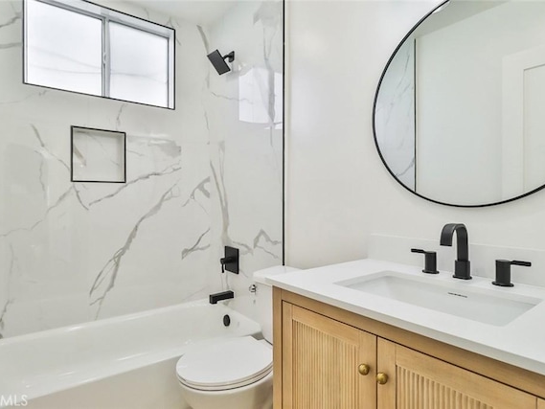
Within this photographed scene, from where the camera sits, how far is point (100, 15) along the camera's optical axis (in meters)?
2.24

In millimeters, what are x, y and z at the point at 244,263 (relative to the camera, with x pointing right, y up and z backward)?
(-194, -410, -2259)

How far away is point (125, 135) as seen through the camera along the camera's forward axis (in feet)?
7.51

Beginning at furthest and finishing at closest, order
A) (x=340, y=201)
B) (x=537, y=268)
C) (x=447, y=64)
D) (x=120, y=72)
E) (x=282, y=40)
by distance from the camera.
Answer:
(x=120, y=72)
(x=282, y=40)
(x=340, y=201)
(x=447, y=64)
(x=537, y=268)

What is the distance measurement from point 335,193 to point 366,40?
0.71 meters

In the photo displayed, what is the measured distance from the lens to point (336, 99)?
63.7 inches

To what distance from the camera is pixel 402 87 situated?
136cm

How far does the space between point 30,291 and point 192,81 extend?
184 cm

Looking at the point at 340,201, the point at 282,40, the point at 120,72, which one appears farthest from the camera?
the point at 120,72

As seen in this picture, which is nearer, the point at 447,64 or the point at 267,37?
the point at 447,64

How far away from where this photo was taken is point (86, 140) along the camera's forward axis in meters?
2.17

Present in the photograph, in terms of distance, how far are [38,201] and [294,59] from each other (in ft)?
5.82

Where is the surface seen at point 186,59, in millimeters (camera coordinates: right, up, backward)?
(-680, 1137, -2562)

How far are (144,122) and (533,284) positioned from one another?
2.35 metres

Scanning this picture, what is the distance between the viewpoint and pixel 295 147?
6.08 ft

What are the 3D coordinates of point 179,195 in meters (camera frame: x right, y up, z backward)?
(-0.73, 0.07, -2.53)

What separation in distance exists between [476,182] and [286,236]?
102 centimetres

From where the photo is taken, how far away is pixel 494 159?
112cm

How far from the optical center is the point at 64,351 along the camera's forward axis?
1.97 metres

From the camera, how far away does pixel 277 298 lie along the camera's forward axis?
1111mm

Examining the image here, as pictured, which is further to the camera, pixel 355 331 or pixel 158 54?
pixel 158 54

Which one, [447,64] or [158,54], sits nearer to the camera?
[447,64]

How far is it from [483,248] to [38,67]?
257 cm
